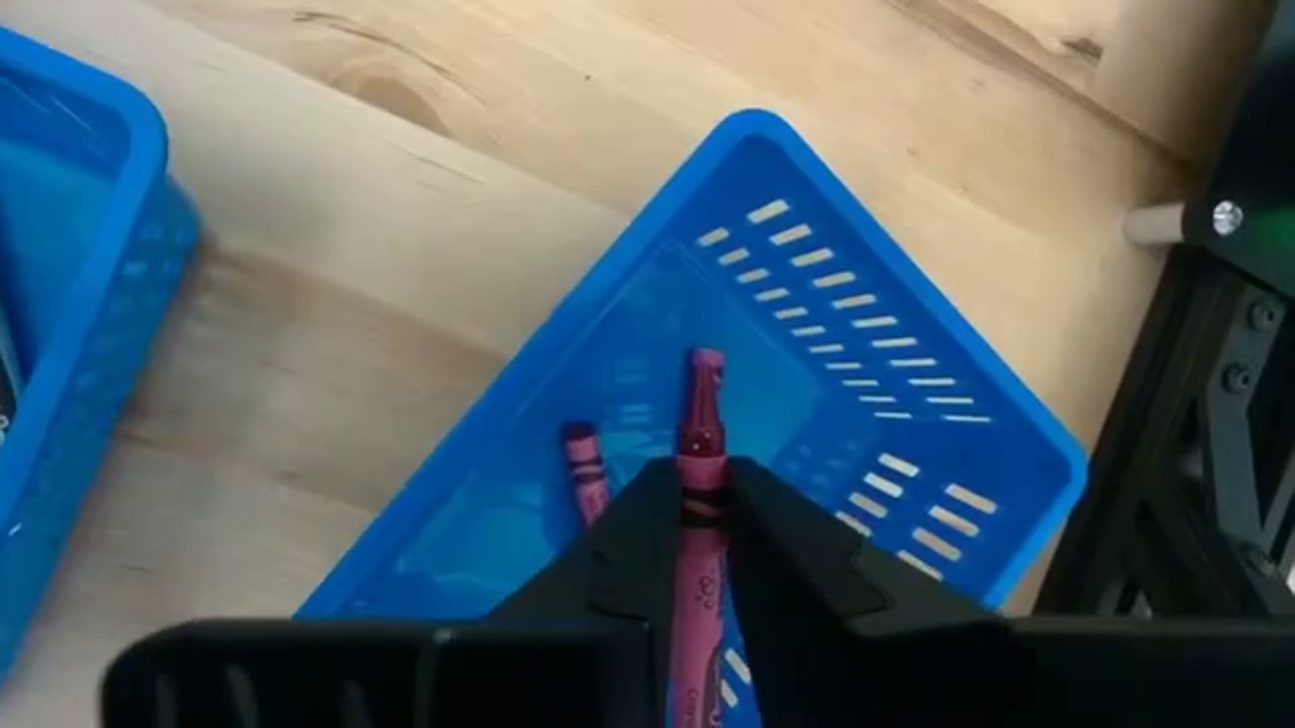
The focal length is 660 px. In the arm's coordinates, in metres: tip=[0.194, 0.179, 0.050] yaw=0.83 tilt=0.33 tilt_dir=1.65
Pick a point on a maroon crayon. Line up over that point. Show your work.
Maroon crayon: pixel (697, 456)
Going straight down, the gripper lands at: (628, 410)
Offset right in the image: about -0.004 m
Offset up in the image: about 0.006 m (as if seen from straight overhead; perspective puts the point's pixel below the landing spot)
Image right, in the arm's axes = (cos(yaw), sin(yaw)) = (cos(0.83), sin(0.83)) = (0.675, 0.738)
Image up, in the arm's axes = (-sin(yaw), cos(yaw)) = (-0.738, 0.675)
Move = offset right * image right + offset up * image up = -0.004 * (0.675, 0.738) + 0.006 * (-0.738, 0.675) = (-0.007, 0.001) m
New position = tip + move = (0.194, 0.179) + (-0.007, 0.001) = (0.187, 0.180) m
Distance to move = sqrt((-0.007)^2 + 0.001^2) = 0.007 m
Lined up to begin with (within 0.02 m)? 0.007 < 0.02, so yes
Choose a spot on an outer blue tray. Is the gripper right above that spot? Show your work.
Outer blue tray: pixel (850, 385)
Going straight down, the gripper lands at: (628, 410)
Offset right in the image: about 0.062 m
Offset up in the image: about 0.005 m
Image right, in the arm's axes = (cos(yaw), sin(yaw)) = (cos(0.83), sin(0.83)) = (0.675, 0.738)
Image up, in the arm's axes = (-sin(yaw), cos(yaw)) = (-0.738, 0.675)
Move = offset right * image right + offset up * image up = 0.062 * (0.675, 0.738) + 0.005 * (-0.738, 0.675) = (0.038, 0.049) m
New position = tip + move = (0.194, 0.179) + (0.038, 0.049) = (0.232, 0.228) m
Distance to move = sqrt(0.038^2 + 0.049^2) = 0.062 m
Lined up (within 0.02 m)? 0.062 >= 0.02, so no
